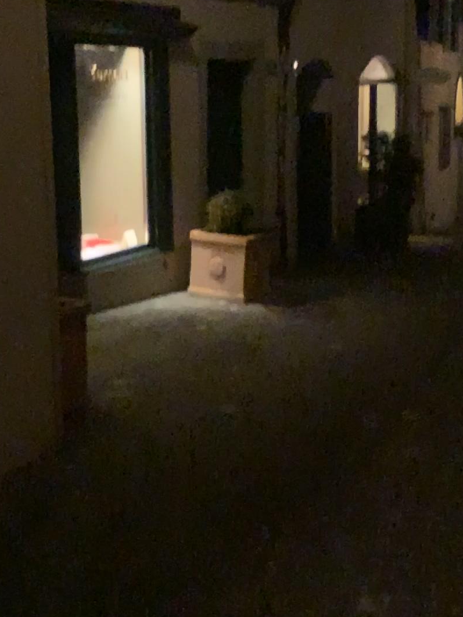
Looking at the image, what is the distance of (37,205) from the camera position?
157 inches

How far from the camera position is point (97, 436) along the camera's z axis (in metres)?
4.71

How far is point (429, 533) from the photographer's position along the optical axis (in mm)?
3702

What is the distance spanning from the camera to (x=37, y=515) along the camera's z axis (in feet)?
12.2

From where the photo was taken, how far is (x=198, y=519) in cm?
379

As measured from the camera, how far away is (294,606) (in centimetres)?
317

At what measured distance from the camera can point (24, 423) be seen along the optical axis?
410 centimetres

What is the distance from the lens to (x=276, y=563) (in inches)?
136
